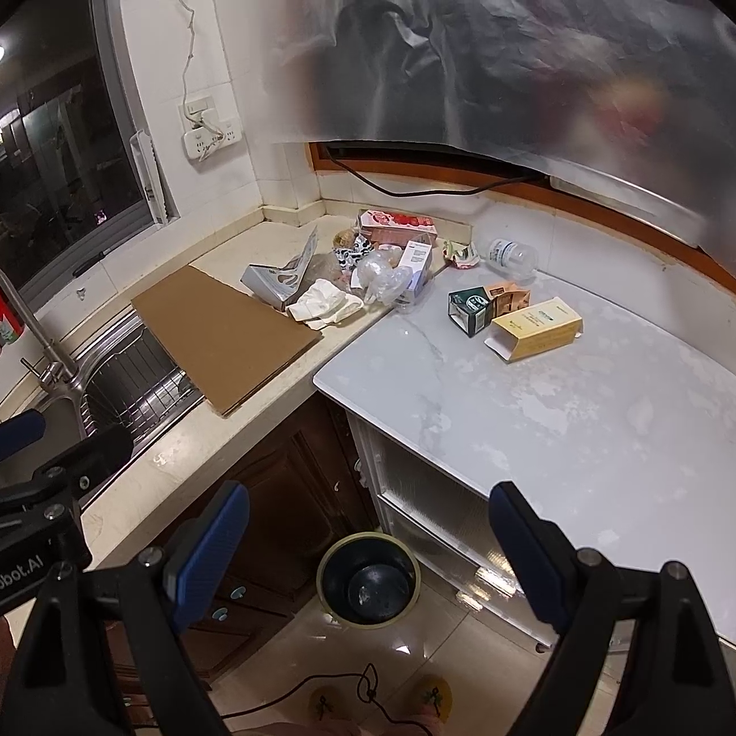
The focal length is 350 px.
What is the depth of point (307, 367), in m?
0.417
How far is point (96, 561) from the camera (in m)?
0.266
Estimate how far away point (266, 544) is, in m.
0.555
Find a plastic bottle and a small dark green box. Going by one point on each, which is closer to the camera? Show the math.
Plastic bottle: at (516, 259), depth ≈ 45.1 cm
Small dark green box: at (469, 305), depth ≈ 40.9 cm
Comparison: 40.9 < 45.1
Closer: small dark green box
